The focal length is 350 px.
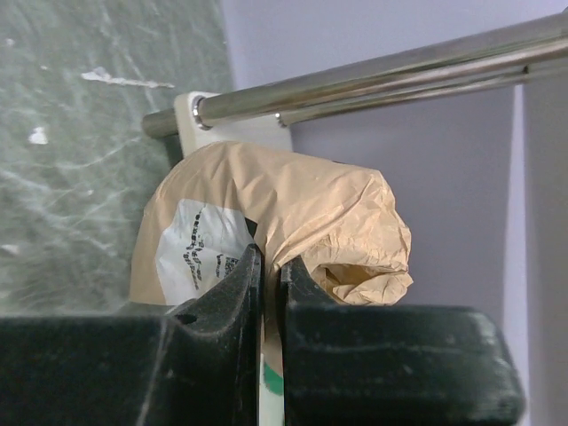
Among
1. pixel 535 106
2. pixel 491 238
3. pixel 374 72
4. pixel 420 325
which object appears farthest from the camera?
pixel 491 238

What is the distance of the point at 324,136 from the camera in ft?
1.530

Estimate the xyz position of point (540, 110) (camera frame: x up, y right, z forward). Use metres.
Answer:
(0.107, 0.268, 0.369)

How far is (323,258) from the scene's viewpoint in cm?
14.0

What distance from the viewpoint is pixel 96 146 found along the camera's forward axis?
0.286 metres

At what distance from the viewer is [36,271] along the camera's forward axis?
241 millimetres

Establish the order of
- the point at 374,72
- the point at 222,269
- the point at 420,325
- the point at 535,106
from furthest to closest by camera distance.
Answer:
the point at 535,106, the point at 374,72, the point at 222,269, the point at 420,325

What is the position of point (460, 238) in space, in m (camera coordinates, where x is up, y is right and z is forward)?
(-0.035, 0.216, 0.443)

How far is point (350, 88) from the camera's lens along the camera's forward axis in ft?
0.818

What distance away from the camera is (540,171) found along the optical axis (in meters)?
0.383

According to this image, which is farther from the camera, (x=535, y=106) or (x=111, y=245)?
(x=535, y=106)

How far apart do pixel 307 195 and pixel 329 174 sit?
1.8 centimetres

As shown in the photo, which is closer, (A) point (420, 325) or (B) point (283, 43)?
(A) point (420, 325)

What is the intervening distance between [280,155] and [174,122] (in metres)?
0.188

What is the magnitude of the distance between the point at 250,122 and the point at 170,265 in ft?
0.824

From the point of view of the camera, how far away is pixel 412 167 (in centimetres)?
44.0

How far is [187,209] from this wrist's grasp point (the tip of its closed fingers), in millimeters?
53

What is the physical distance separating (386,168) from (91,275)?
0.350 m

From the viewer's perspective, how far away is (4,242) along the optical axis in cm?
22.4

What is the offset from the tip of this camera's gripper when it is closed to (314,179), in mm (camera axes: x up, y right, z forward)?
(30, 14, 3)

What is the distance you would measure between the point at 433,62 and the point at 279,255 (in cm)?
17.6

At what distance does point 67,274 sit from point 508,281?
0.476 meters

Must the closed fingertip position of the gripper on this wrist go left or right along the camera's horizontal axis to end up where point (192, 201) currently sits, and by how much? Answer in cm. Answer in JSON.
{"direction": "left", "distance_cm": 4.5}

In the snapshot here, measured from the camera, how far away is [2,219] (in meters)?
0.223

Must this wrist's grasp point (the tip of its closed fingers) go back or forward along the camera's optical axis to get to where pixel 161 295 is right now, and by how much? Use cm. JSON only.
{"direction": "forward", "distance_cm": 1.9}

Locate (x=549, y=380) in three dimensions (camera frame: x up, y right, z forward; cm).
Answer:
(-21.7, 33.1, 44.2)
